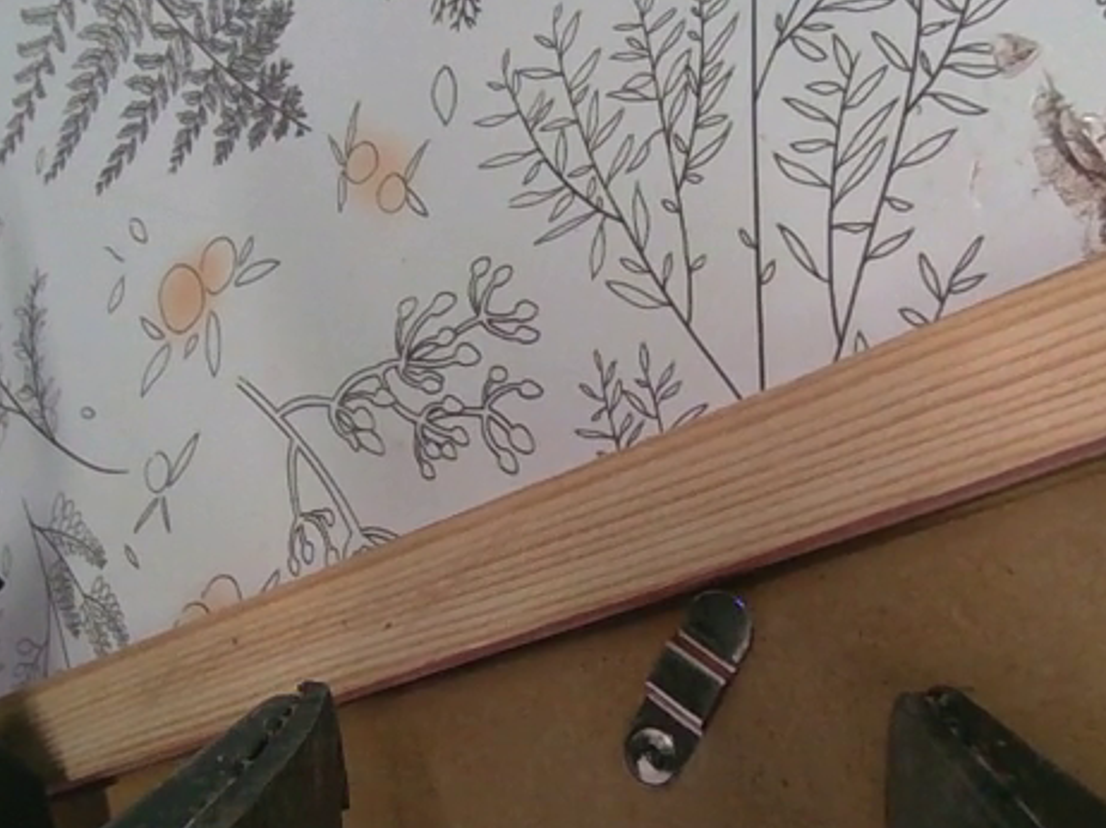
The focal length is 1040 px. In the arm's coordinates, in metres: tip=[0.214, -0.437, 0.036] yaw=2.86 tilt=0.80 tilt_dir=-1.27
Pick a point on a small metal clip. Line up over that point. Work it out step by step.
Small metal clip: at (697, 666)
Where the gripper would land: (722, 723)
Error right in the image ≈ -0.003 m
Error up in the image ≈ 0.005 m
Image right, in the arm's axes = (cos(yaw), sin(yaw)) = (cos(2.86), sin(2.86)) = (-0.961, 0.278)
Image up, in the arm's axes = (-sin(yaw), cos(yaw)) = (-0.278, -0.961)
Move = error right * image right + error up * image up = -0.003 * (-0.961, 0.278) + 0.005 * (-0.278, -0.961) = (0.001, -0.006) m
New position = tip + move = (0.214, -0.437) + (0.001, -0.006) = (0.215, -0.443) m
Length of the move = sqrt(0.001^2 + (-0.006)^2) = 0.006 m
Lined up before the move (within 0.02 m)? 0.006 < 0.02, so yes
